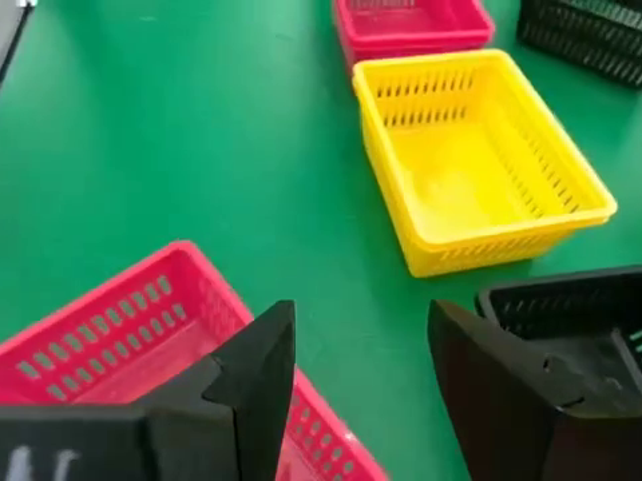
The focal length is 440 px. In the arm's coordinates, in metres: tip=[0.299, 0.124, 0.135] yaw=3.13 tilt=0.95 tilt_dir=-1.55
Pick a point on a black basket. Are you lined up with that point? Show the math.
Black basket: at (626, 38)
Where the gripper would land if it went straight down: (354, 426)
Offset right in the image ≈ 0.236 m
Offset up in the image ≈ 0.295 m
Image right, in the arm's axes = (cos(yaw), sin(yaw)) = (cos(3.13), sin(3.13)) = (-1.000, 0.012)
Image up, in the arm's axes = (-sin(yaw), cos(yaw)) = (-0.012, -1.000)
Move = offset right * image right + offset up * image up = 0.236 * (-1.000, 0.012) + 0.295 * (-0.012, -1.000) = (-0.240, -0.292) m
Target = tip + move = (0.299, 0.124) + (-0.240, -0.292) = (0.059, -0.168) m
Length of the move = sqrt((-0.240)^2 + (-0.292)^2) = 0.378 m
Lined up (within 0.02 m)? 0.378 >= 0.02, so no
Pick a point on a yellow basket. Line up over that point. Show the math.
Yellow basket: at (492, 187)
Where the gripper would land if it went straight down: (354, 426)
Offset right in the image ≈ 0.103 m
Offset up in the image ≈ 0.157 m
Image right, in the arm's axes = (cos(yaw), sin(yaw)) = (cos(3.13), sin(3.13)) = (-1.000, 0.012)
Image up, in the arm's axes = (-sin(yaw), cos(yaw)) = (-0.012, -1.000)
Move = offset right * image right + offset up * image up = 0.103 * (-1.000, 0.012) + 0.157 * (-0.012, -1.000) = (-0.105, -0.156) m
Target = tip + move = (0.299, 0.124) + (-0.105, -0.156) = (0.194, -0.032) m
Length of the move = sqrt((-0.105)^2 + (-0.156)^2) = 0.188 m
Lined up already (within 0.02 m)? 0.188 >= 0.02, so no
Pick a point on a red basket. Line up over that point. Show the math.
Red basket: at (367, 24)
Where the gripper would land if it went straight down: (354, 426)
Offset right in the image ≈ 0.027 m
Offset up in the image ≈ 0.365 m
Image right, in the arm's axes = (cos(yaw), sin(yaw)) = (cos(3.13), sin(3.13)) = (-1.000, 0.012)
Image up, in the arm's axes = (-sin(yaw), cos(yaw)) = (-0.012, -1.000)
Move = offset right * image right + offset up * image up = 0.027 * (-1.000, 0.012) + 0.365 * (-0.012, -1.000) = (-0.031, -0.365) m
Target = tip + move = (0.299, 0.124) + (-0.031, -0.365) = (0.268, -0.241) m
Length of the move = sqrt((-0.031)^2 + (-0.365)^2) = 0.366 m
Lined up already (within 0.02 m)? 0.366 >= 0.02, so no
